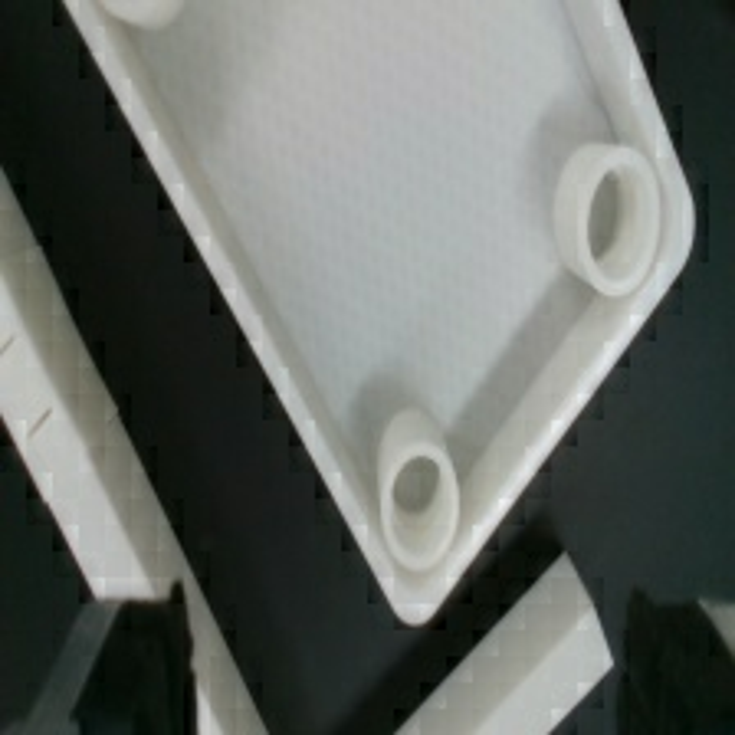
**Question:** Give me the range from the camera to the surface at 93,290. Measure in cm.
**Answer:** About 22.2 centimetres.

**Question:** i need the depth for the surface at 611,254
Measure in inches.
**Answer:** About 8.8 inches.

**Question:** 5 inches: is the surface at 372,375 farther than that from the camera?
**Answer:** Yes.

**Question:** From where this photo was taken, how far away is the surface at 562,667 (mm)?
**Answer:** About 234 millimetres.

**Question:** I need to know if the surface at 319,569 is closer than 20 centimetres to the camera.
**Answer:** No.

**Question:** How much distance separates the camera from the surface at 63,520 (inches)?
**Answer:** About 8.1 inches.

